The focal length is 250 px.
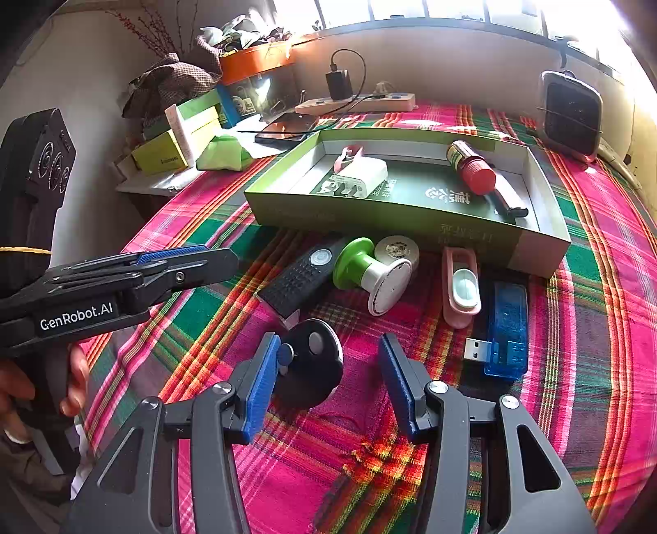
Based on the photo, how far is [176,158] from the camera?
455mm

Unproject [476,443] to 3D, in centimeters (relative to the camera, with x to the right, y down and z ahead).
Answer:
(6.8, 7.7, 8.1)

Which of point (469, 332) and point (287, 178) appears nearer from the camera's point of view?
point (469, 332)

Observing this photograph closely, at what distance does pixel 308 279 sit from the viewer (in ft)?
0.457

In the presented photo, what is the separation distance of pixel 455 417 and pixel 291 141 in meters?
0.374

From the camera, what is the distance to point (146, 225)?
12.29 inches

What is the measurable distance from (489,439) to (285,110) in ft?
2.533

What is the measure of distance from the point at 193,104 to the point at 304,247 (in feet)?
1.740

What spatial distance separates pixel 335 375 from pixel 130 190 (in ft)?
2.781

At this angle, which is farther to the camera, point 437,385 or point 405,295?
point 405,295

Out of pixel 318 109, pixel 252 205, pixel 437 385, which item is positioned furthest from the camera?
pixel 318 109

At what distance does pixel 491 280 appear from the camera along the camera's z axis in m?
0.134

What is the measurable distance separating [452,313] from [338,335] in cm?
6.3

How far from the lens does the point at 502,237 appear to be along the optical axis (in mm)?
121

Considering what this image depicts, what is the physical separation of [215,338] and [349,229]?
11.8 cm

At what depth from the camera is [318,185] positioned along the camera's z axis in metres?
0.243

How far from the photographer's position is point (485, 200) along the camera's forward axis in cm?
17.9

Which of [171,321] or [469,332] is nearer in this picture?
[469,332]

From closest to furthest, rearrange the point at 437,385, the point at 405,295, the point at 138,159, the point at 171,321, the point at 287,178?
the point at 437,385
the point at 405,295
the point at 171,321
the point at 287,178
the point at 138,159

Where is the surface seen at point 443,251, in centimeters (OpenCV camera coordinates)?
(6.9, -1.4, 13.8)

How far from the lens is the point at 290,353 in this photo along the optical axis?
11.2cm

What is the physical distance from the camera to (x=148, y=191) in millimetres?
485

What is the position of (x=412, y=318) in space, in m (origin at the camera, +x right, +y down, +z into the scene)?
(0.047, 0.024, 0.133)
